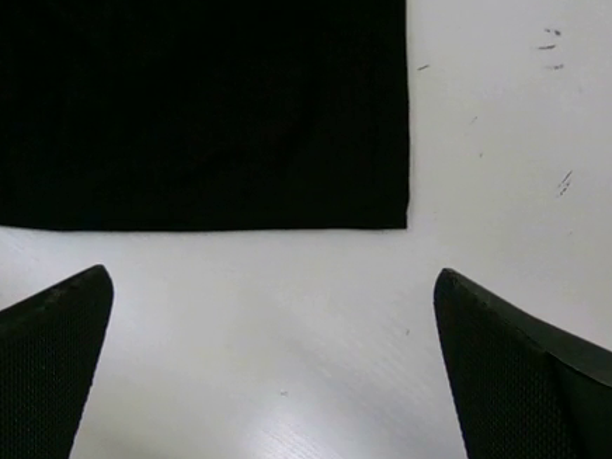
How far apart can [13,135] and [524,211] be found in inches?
13.05

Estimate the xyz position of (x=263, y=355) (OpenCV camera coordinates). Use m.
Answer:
(-0.028, 0.081, 0.357)

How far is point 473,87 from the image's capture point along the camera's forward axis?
1.155ft

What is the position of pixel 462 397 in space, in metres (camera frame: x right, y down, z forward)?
(0.035, 0.038, 0.127)

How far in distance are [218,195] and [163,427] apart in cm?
15.4

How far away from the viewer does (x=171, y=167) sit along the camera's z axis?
0.348m

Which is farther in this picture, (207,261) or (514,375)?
(207,261)

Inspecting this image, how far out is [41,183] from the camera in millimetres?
347

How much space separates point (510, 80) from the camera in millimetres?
352

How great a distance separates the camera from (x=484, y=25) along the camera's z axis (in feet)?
1.151

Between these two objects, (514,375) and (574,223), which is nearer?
(514,375)

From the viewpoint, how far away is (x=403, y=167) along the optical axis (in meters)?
0.352

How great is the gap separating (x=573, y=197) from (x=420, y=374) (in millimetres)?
150

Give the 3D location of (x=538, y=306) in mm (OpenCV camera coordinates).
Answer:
(149, 49, 357)

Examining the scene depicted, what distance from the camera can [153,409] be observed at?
35.8 centimetres

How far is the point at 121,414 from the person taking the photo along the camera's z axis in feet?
1.174

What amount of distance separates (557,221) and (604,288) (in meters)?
0.053

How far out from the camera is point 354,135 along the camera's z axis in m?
0.350

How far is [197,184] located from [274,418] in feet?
0.520

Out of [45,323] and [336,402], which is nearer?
[45,323]

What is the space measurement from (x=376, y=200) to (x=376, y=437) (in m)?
0.153
